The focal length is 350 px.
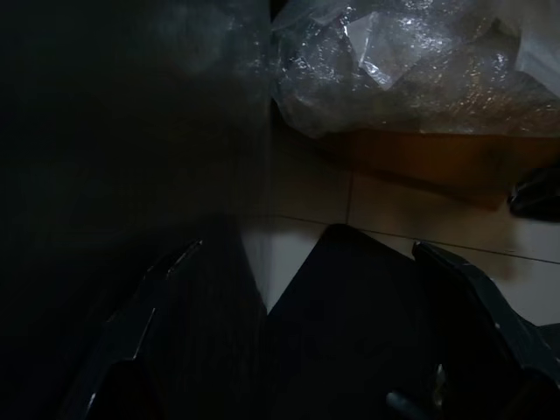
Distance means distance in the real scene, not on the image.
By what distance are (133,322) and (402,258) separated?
0.802 m

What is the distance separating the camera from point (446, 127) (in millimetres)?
584

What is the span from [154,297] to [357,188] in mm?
867

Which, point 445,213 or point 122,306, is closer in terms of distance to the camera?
point 122,306

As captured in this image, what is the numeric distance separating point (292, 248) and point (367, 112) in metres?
0.362

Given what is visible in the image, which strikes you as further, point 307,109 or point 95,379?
point 307,109

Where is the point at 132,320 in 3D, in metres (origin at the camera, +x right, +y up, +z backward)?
(-0.030, -0.022, -0.070)

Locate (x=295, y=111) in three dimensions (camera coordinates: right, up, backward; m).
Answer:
(0.027, 0.176, -0.611)

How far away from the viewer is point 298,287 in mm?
754

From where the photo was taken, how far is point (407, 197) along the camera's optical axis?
2.949 ft

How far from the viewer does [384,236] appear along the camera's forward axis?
0.834 meters

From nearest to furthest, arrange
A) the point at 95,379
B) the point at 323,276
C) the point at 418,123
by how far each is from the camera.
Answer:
the point at 95,379 < the point at 418,123 < the point at 323,276

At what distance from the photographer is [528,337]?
65 millimetres

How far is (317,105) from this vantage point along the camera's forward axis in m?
0.581

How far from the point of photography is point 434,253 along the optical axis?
3.77 inches

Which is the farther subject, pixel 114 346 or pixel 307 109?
pixel 307 109

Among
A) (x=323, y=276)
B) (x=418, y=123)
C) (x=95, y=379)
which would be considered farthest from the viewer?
(x=323, y=276)

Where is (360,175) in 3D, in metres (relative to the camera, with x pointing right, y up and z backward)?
(0.218, 0.097, -0.930)

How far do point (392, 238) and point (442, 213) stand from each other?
0.527 feet

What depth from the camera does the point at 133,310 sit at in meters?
0.072

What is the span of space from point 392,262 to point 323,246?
0.162 m

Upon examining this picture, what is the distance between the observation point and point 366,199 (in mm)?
890

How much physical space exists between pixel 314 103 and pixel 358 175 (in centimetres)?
39.2
